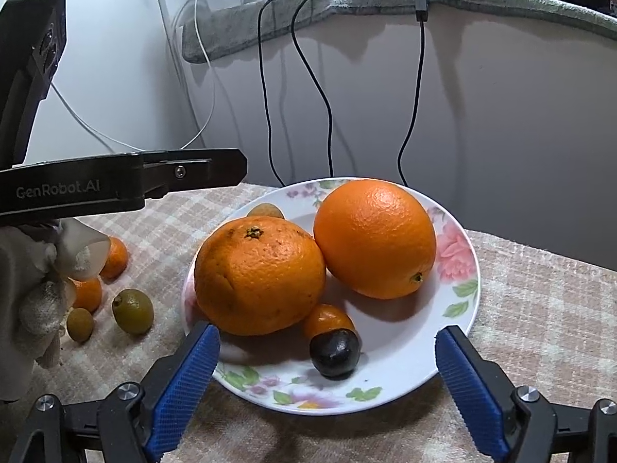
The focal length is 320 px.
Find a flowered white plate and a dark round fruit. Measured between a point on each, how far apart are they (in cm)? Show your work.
Flowered white plate: at (270, 372), depth ≈ 14.8 cm
Dark round fruit: at (332, 350), depth ≈ 14.0 cm
Difference in the image plane ≈ 3.5 cm
Depth difference = 14.8 - 14.0 = 0.8 cm
Total distance = √(difference in the image plane² + depth difference²) = √(3.5² + 0.8²) = 3.6 cm
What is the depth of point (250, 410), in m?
0.154
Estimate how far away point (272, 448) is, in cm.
13.6
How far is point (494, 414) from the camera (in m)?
0.065
